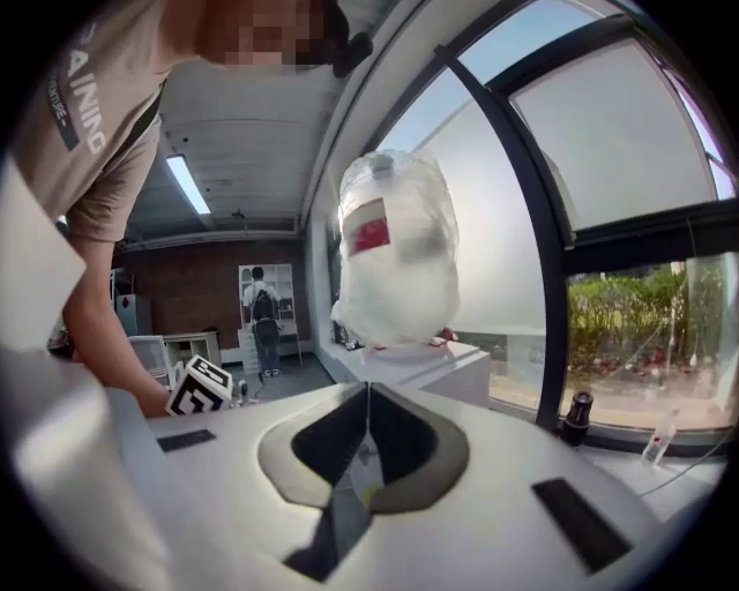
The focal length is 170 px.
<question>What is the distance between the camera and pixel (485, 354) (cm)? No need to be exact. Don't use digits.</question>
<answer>thirty-one centimetres</answer>
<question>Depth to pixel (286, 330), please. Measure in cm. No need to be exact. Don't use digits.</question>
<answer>two hundred seventy-six centimetres</answer>
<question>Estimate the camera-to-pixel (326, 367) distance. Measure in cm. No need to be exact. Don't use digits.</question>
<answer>two hundred thirty-nine centimetres</answer>
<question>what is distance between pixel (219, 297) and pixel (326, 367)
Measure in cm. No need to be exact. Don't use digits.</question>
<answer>two hundred fifty-one centimetres</answer>
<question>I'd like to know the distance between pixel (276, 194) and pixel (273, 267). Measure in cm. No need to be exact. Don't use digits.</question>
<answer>one hundred thirty-six centimetres</answer>
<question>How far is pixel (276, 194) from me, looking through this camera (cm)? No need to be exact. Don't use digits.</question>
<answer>two hundred forty-five centimetres</answer>
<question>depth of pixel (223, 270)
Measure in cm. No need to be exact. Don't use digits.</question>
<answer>two hundred seventy-eight centimetres</answer>
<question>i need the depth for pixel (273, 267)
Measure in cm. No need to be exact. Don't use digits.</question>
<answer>three hundred thirteen centimetres</answer>
